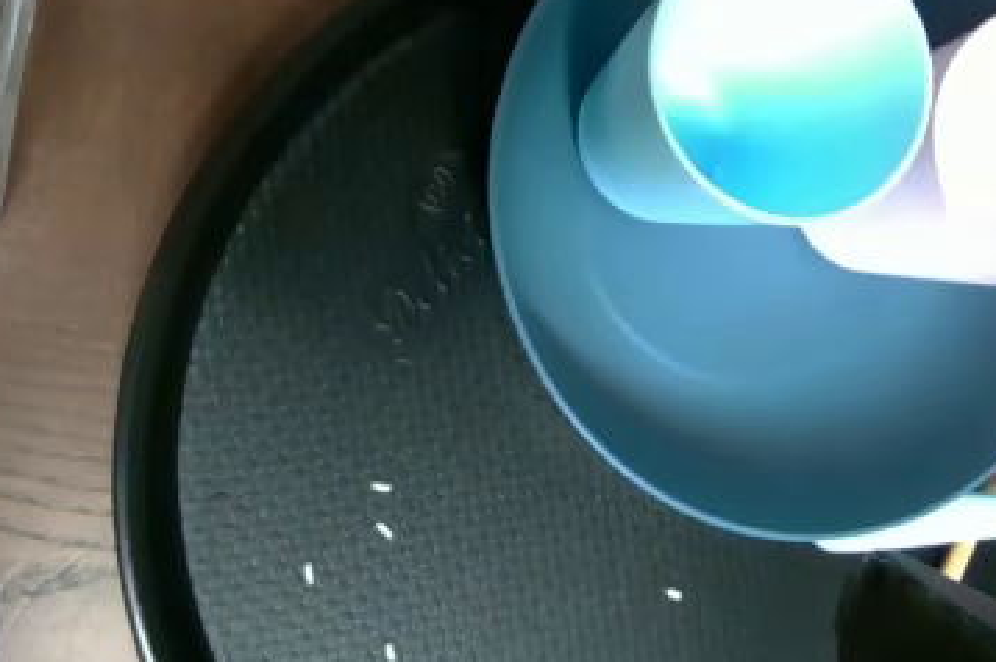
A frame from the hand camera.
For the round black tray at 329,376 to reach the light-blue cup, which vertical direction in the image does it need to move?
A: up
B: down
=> A: up
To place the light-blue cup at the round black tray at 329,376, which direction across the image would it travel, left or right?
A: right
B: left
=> B: left
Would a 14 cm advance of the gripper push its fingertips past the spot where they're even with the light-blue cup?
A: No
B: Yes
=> A: No
